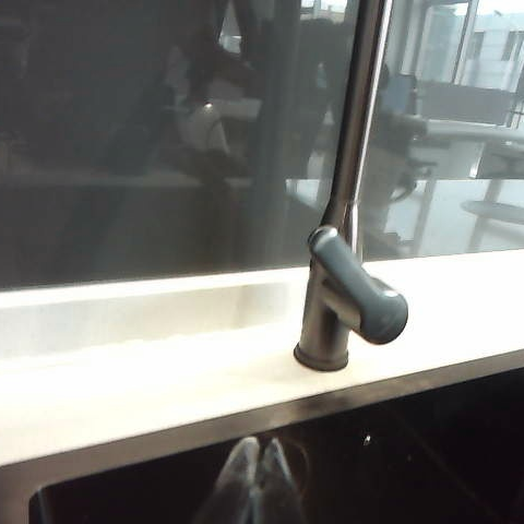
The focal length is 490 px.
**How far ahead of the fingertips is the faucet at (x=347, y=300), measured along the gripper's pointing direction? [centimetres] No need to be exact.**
23 centimetres

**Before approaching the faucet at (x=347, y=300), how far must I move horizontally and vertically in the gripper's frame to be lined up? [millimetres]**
34 millimetres right / 114 millimetres down

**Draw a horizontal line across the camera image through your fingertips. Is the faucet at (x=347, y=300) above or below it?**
above

